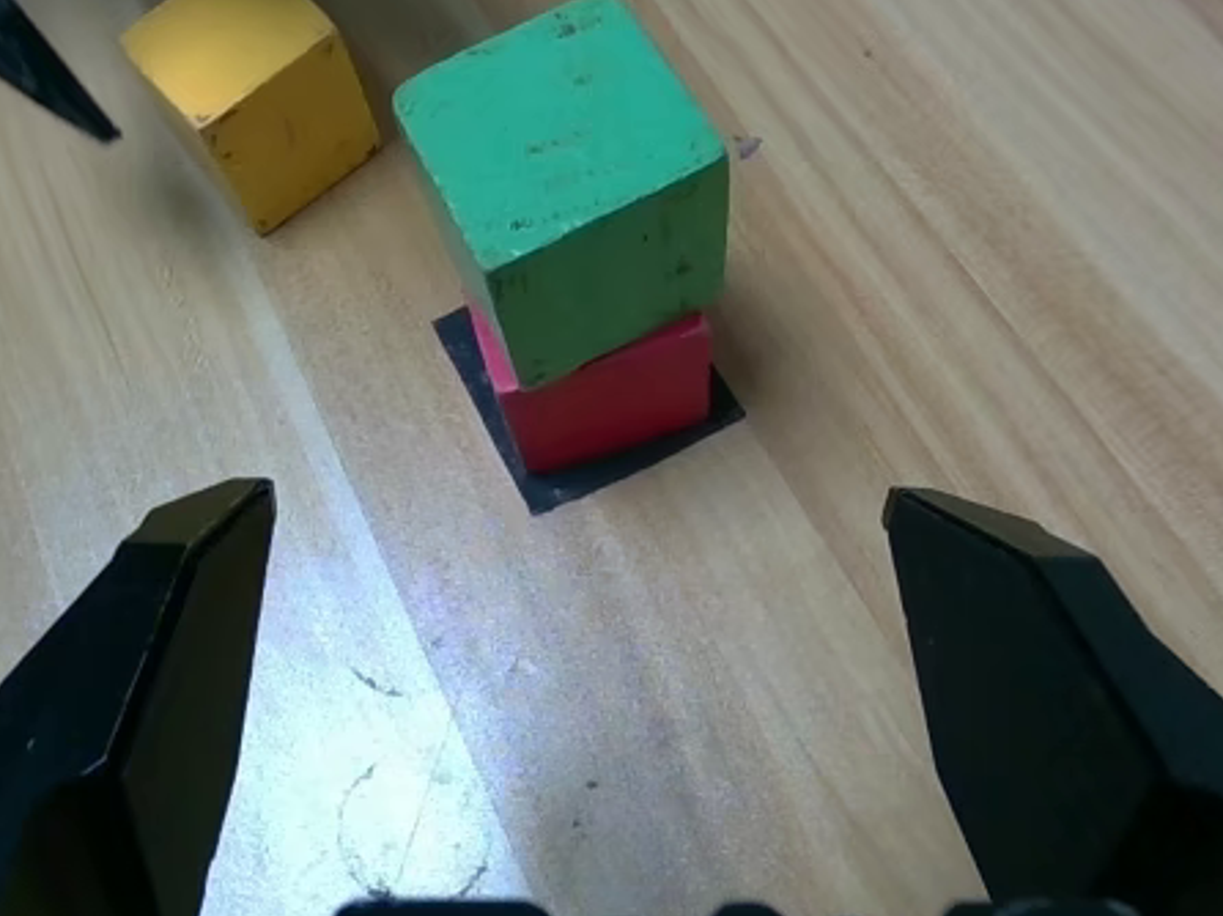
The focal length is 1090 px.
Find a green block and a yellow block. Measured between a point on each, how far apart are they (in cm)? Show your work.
Green block: pixel (574, 165), depth ≈ 16.2 cm
Yellow block: pixel (239, 50), depth ≈ 23.6 cm
Difference in the image plane ≈ 8.2 cm
Depth difference = 23.6 − 16.2 = 7.4 cm
Straight-line distance = √(difference in the image plane² + depth difference²) = √(8.2² + 7.4²) = 11.0 cm
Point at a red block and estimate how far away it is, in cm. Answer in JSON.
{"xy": [648, 388], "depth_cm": 20.5}
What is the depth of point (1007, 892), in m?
0.098
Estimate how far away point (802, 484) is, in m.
0.216
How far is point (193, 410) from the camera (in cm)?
24.8
